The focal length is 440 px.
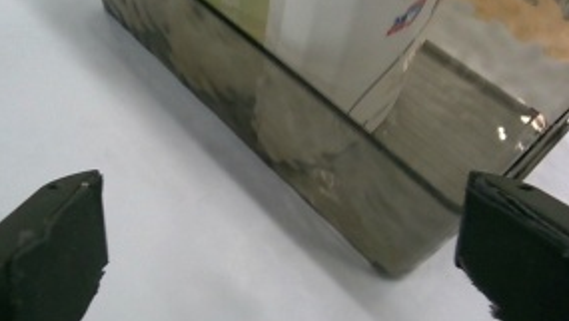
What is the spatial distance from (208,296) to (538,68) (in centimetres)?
22.0

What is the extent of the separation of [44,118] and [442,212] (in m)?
0.212

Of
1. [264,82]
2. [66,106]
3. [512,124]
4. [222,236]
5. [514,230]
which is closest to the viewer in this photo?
[514,230]

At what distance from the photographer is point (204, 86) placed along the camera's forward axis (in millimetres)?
237

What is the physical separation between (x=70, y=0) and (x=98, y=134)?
120 millimetres

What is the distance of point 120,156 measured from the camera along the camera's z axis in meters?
0.228

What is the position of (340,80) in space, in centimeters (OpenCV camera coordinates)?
(2.2, -3.2, 17.8)

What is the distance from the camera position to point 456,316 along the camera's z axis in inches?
8.01

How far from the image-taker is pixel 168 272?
0.650ft

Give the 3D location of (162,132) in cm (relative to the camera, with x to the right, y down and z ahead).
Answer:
(-6.9, -1.6, 24.0)

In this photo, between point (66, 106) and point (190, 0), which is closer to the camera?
point (190, 0)

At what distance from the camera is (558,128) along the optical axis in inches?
6.79

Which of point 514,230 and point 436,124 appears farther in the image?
point 436,124

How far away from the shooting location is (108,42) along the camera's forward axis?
272 mm

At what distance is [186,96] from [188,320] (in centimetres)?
12.9

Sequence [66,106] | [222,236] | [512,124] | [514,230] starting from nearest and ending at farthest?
[514,230] < [222,236] < [66,106] < [512,124]

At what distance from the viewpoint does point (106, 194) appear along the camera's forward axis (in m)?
0.216

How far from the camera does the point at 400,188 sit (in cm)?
15.8

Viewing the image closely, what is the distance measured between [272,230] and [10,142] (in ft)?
0.498

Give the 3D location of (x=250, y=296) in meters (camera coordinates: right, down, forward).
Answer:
(-0.016, 0.062, 0.197)

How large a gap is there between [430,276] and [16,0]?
313 mm

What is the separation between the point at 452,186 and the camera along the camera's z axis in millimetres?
240
